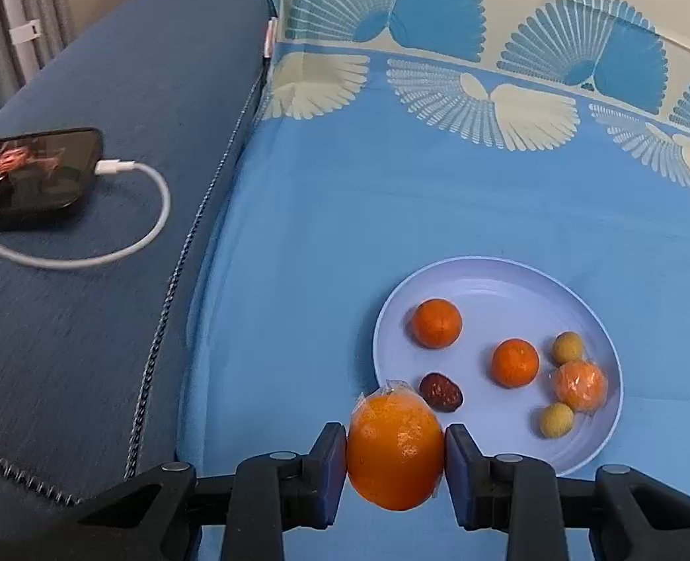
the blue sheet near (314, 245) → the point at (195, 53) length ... 0.22m.
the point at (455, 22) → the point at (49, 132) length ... 0.54m.
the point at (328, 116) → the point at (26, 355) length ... 0.47m.
